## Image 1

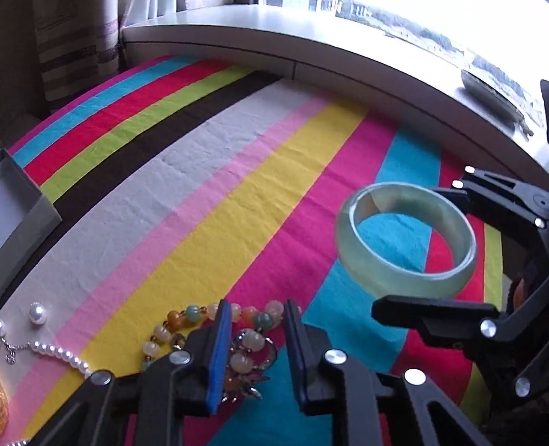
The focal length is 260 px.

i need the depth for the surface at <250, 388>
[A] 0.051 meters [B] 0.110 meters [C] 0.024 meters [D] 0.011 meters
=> B
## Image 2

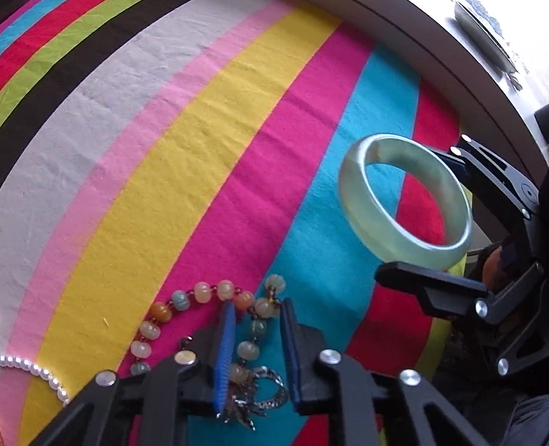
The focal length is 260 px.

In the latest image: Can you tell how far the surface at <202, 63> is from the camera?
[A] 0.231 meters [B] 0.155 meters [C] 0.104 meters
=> B
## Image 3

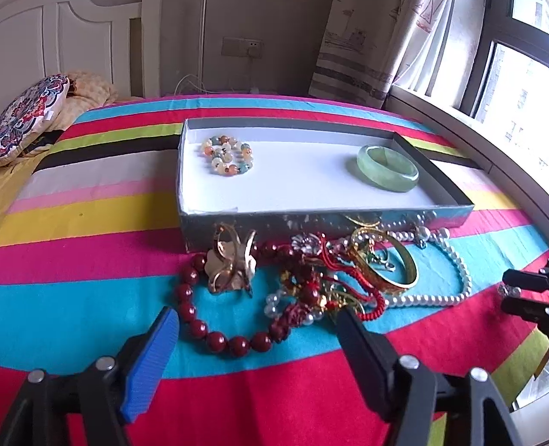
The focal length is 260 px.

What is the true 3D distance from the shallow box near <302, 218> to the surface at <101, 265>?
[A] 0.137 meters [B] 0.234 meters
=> A
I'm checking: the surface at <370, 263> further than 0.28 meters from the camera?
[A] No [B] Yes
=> A
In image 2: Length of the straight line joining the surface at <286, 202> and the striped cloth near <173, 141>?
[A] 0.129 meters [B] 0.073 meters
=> B
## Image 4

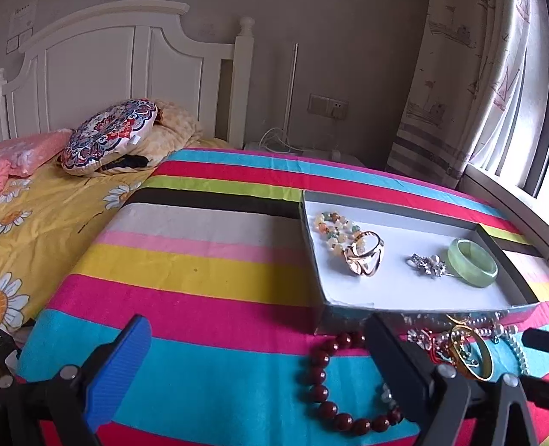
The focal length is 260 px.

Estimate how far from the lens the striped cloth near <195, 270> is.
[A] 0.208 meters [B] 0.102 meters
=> A
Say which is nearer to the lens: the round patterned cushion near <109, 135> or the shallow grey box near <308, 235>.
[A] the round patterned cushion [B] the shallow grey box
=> B
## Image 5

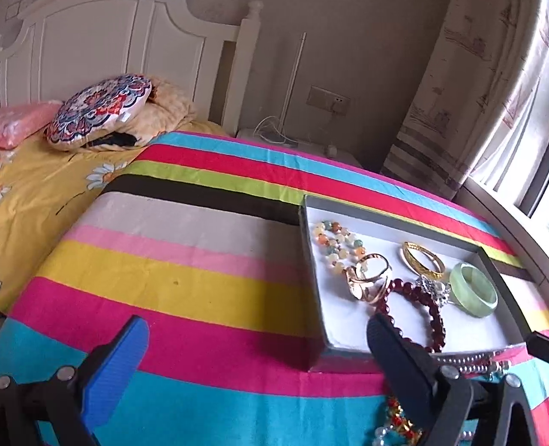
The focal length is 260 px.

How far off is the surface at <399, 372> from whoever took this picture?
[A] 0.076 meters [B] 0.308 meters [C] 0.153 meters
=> A
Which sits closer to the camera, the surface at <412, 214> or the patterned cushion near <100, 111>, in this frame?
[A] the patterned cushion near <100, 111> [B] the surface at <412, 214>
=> B
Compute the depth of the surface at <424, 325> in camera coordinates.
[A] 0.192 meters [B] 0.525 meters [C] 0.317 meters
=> A
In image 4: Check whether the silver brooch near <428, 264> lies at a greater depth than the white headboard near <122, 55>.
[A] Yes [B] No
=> B
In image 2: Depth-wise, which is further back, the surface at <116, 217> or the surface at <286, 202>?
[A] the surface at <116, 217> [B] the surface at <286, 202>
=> B
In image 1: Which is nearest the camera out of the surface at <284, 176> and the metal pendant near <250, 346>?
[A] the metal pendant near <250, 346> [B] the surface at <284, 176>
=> A
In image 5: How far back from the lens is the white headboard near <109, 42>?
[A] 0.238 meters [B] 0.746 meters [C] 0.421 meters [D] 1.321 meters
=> B
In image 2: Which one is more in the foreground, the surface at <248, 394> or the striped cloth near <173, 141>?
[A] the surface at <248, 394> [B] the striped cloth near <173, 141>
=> A
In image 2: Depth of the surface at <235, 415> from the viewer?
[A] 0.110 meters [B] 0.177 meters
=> A
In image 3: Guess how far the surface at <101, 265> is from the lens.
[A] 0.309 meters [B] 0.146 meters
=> B
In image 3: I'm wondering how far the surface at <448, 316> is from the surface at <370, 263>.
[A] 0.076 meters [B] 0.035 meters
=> A
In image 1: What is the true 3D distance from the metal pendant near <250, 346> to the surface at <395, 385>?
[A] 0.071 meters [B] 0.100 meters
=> A
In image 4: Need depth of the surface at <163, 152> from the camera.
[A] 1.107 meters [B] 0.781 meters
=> B
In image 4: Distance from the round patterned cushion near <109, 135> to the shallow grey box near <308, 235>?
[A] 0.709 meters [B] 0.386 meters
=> A
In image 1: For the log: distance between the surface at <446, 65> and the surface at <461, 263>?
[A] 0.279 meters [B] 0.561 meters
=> B
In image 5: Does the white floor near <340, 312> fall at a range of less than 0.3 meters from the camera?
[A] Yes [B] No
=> A
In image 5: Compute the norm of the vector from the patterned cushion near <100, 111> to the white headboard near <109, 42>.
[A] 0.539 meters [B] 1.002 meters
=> A
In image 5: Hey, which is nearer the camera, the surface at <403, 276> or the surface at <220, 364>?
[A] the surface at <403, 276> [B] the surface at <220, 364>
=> B
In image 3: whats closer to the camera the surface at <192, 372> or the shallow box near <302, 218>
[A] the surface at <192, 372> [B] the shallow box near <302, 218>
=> A
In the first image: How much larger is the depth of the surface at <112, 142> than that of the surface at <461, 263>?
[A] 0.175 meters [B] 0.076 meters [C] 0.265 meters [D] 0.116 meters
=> D
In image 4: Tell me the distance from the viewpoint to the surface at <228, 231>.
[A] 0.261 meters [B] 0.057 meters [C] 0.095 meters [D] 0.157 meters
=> A
